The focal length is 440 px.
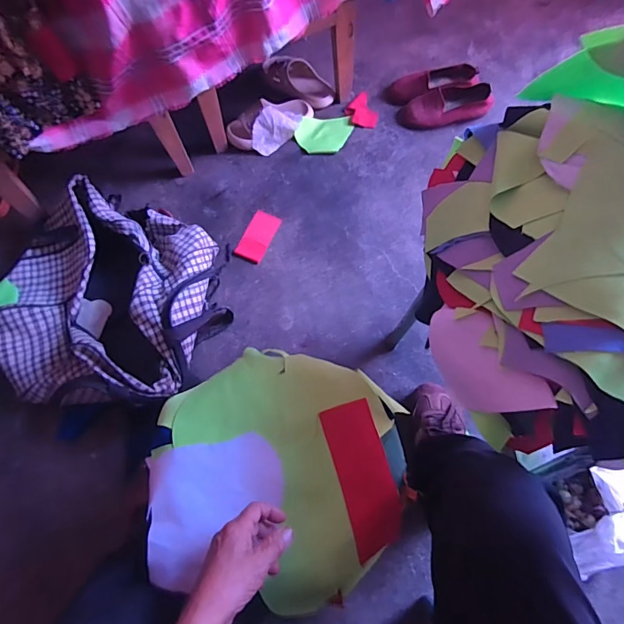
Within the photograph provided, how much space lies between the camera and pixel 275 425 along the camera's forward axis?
54.6cm

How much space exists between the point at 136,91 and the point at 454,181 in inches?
22.07

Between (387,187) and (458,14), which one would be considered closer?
(387,187)

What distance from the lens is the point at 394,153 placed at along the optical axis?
1043mm

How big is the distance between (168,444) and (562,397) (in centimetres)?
43.1

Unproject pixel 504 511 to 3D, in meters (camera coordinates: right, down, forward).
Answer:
(0.171, 0.177, 0.387)

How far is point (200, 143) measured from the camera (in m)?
1.152

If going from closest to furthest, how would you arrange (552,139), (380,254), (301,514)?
(552,139) → (301,514) → (380,254)

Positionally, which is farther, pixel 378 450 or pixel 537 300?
pixel 378 450

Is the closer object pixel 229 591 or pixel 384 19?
pixel 229 591

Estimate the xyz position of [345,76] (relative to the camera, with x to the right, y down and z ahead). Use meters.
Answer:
(0.078, -0.553, 1.025)

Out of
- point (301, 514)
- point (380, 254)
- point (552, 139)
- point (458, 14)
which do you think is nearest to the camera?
point (552, 139)

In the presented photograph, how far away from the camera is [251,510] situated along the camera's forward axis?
44.9cm

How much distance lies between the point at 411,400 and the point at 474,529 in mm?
441

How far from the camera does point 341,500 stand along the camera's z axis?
1.678ft

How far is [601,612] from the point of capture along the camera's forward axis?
712 mm

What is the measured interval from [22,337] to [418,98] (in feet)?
3.277

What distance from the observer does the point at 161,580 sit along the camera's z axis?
49.1 centimetres

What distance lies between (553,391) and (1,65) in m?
0.836

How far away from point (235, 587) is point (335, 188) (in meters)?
0.832

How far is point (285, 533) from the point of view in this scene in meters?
0.440

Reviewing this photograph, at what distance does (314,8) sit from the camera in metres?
0.738

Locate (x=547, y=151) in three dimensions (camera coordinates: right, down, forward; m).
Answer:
(0.231, -0.157, 0.428)
